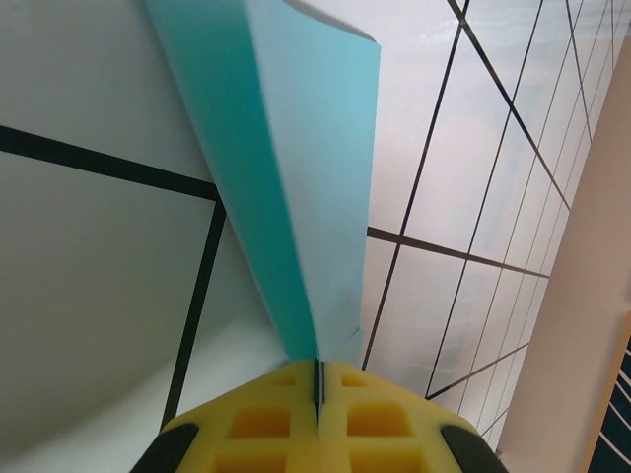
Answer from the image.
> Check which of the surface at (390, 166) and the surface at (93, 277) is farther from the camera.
surface at (390, 166)
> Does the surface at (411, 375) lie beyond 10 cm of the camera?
Yes
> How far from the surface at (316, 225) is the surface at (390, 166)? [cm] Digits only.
4.9
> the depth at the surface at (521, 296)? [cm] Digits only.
42.9
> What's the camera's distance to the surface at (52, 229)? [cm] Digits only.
7.1
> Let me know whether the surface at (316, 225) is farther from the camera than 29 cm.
No
